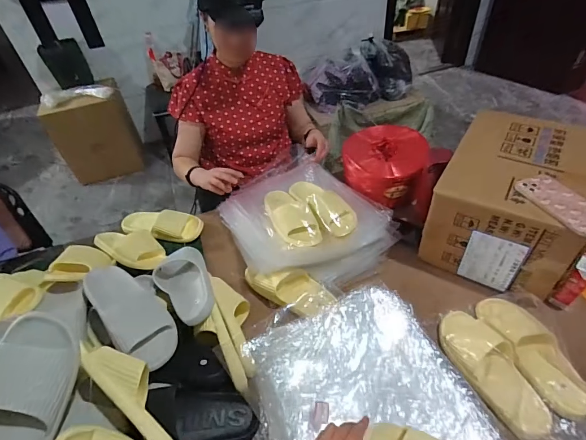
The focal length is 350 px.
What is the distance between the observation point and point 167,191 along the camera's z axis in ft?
6.962

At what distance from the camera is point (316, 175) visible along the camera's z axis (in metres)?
1.029

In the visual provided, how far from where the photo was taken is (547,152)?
772 millimetres

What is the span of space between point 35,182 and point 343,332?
2302mm

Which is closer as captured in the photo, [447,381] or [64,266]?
[447,381]

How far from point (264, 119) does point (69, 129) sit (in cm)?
141.8

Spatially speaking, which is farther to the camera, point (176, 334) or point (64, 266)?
point (64, 266)

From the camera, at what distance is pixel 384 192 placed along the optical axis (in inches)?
38.18

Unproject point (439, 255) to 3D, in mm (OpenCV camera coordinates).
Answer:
(346, 85, 828)

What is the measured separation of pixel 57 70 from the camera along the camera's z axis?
1.950 metres

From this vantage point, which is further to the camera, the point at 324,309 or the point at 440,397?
the point at 324,309

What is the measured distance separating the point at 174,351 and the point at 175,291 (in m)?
0.171

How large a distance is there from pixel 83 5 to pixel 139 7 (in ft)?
0.913

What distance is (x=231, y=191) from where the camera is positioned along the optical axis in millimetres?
1032

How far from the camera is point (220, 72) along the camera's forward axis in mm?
1083

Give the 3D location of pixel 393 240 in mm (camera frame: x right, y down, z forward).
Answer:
(262, 53, 917)

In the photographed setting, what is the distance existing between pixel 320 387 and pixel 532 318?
17.43 inches

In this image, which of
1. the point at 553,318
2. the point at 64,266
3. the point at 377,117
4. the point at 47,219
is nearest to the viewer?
the point at 553,318

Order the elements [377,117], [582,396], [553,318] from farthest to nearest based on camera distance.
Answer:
[377,117] → [553,318] → [582,396]

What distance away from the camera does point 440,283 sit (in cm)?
82.8

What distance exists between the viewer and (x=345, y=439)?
464mm

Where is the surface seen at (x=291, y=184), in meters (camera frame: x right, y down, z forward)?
(-0.003, -0.107, 1.049)

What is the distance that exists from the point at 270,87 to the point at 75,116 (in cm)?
139.0
